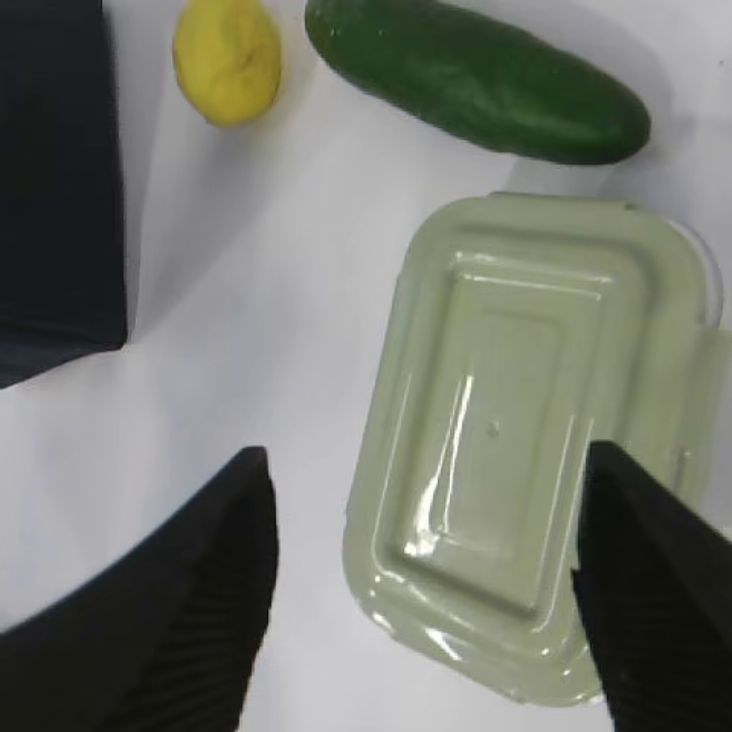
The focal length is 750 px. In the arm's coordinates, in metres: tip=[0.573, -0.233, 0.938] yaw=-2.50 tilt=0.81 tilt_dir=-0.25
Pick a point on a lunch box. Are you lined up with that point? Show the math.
Lunch box: pixel (539, 443)
Spot straight below the gripper: (671, 479)
Error right in the picture ≈ -0.022 m
Error up in the picture ≈ 0.011 m
Picture right, in the arm's axes = (cos(yaw), sin(yaw)) = (cos(-2.50), sin(-2.50)) = (-0.801, -0.598)
Picture up, in the arm's axes = (-sin(yaw), cos(yaw)) = (0.598, -0.801)
Move = error right · picture right + error up · picture up = -0.022 · (-0.801, -0.598) + 0.011 · (0.598, -0.801) = (0.024, 0.004) m
Goal = tip + move = (0.573, -0.233) + (0.024, 0.004) = (0.597, -0.229) m
Distance to move = √(0.024² + 0.004²) = 0.024 m
Lined up (within 0.02 m)? 0.024 ≥ 0.02, so no
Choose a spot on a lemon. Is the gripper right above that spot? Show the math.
Lemon: pixel (226, 57)
Spot straight below the gripper: (671, 479)
Error right in the picture ≈ -0.182 m
Error up in the picture ≈ 0.193 m
Picture right, in the arm's axes = (cos(yaw), sin(yaw)) = (cos(-2.50), sin(-2.50)) = (-0.801, -0.598)
Picture up, in the arm's axes = (-sin(yaw), cos(yaw)) = (0.598, -0.801)
Move = error right · picture right + error up · picture up = -0.182 · (-0.801, -0.598) + 0.193 · (0.598, -0.801) = (0.261, -0.046) m
Goal = tip + move = (0.573, -0.233) + (0.261, -0.046) = (0.834, -0.279) m
Distance to move = √(0.261² + (-0.046)²) = 0.265 m
Lined up (within 0.02 m)? 0.265 ≥ 0.02, so no
